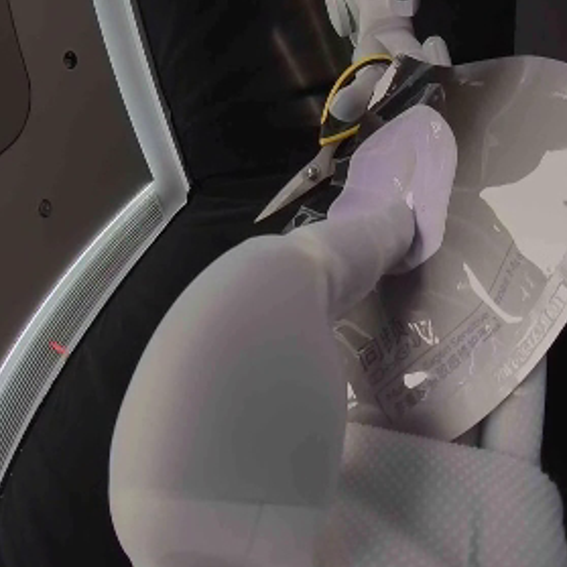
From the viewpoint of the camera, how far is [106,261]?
125.9 centimetres

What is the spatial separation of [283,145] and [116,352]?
111.0 centimetres

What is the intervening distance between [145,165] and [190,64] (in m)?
0.507

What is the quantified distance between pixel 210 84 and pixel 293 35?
0.504 metres

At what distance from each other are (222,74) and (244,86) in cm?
13.0

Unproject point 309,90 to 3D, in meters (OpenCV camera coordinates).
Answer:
(0.104, -0.705, 1.134)

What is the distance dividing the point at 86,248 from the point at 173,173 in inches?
25.60

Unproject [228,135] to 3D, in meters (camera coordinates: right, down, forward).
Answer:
(-0.315, -0.652, 1.435)

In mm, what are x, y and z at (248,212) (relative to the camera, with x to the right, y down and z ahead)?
(-179, -290, 1387)

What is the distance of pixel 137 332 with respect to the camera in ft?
3.560

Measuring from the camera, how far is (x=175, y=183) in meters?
1.629

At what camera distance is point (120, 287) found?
1320 mm

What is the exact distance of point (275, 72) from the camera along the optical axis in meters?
1.127

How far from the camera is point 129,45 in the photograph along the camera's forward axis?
1.130m

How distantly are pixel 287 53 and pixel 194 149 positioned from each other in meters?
0.786

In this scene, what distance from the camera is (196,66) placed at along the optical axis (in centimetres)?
122.8

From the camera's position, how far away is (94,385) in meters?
0.967

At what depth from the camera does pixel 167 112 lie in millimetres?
1461
